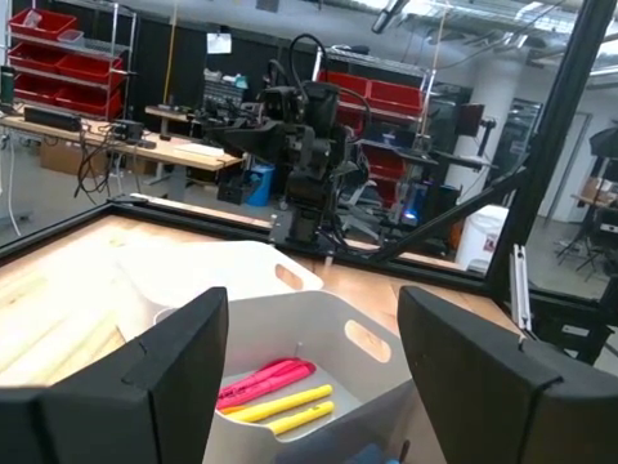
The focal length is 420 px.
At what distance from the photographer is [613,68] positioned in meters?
4.684

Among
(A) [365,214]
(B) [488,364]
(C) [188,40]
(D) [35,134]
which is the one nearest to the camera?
(B) [488,364]

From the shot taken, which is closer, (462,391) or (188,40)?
(462,391)

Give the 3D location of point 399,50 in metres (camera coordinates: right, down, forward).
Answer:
(0.967, -1.943, 4.556)

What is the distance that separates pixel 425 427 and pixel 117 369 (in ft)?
1.093

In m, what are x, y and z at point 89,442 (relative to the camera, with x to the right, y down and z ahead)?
(-0.023, 0.022, 0.041)

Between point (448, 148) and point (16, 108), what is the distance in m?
3.493

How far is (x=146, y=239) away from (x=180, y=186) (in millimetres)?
1663

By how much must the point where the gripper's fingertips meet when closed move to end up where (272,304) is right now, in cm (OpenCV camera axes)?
(-3.8, 4.9, 28.7)

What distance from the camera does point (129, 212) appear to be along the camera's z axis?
0.768 m

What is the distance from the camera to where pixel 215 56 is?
14.697 feet

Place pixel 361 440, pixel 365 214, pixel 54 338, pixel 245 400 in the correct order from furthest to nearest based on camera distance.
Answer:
1. pixel 365 214
2. pixel 54 338
3. pixel 245 400
4. pixel 361 440

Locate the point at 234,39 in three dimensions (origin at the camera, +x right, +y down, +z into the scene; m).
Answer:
(-0.801, -2.073, 4.445)

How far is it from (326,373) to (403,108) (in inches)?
155.64

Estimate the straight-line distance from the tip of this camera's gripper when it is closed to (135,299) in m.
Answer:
0.292

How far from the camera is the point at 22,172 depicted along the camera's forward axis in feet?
12.148

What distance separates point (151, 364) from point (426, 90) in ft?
14.786

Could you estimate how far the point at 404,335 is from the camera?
104 mm

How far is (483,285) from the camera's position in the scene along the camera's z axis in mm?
790

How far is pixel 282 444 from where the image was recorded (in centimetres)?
23.8

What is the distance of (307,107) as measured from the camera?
63.4 centimetres

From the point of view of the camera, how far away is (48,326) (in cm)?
39.9

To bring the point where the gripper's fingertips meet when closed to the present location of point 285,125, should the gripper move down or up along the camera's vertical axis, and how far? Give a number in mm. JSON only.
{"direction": "up", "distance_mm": 168}

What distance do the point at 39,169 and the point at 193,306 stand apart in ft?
15.269

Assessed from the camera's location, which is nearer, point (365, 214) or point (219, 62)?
point (365, 214)

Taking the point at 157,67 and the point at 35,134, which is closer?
the point at 35,134

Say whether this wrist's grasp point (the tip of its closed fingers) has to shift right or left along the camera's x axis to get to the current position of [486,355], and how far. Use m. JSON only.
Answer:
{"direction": "right", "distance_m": 0.028}
